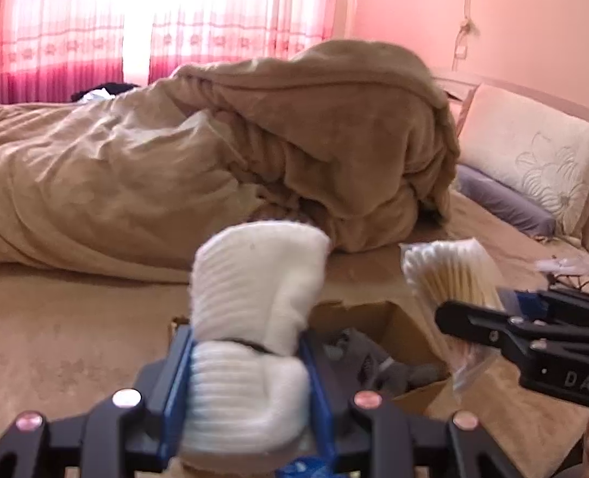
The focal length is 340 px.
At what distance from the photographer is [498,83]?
140.3 cm

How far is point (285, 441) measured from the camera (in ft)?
0.270

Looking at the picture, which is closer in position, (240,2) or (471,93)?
(471,93)

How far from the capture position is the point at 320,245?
0.407 feet

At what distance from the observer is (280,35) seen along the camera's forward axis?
2452 mm

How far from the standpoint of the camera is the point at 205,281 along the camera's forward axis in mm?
110

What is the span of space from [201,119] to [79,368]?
1.200 ft

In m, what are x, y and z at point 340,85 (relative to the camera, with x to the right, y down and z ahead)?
(0.062, -0.188, 0.380)

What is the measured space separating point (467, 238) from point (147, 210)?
2.525 ft

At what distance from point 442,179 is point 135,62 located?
245.3 centimetres

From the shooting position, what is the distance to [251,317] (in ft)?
0.340

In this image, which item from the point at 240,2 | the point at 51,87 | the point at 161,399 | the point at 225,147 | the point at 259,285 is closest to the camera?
the point at 161,399

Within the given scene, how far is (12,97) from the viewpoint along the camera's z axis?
1.758m

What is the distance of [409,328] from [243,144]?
0.344m

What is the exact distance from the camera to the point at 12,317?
299 mm

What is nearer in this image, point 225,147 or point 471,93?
point 225,147

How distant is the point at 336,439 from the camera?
0.067 metres

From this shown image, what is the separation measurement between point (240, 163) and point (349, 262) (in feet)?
0.834

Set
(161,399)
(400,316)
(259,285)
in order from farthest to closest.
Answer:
1. (400,316)
2. (259,285)
3. (161,399)

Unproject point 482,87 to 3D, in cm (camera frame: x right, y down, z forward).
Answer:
(90.8, -70.8, 127.6)

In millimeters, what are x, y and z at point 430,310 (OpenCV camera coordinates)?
(77, 39, 174)

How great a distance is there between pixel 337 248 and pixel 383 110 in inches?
10.79
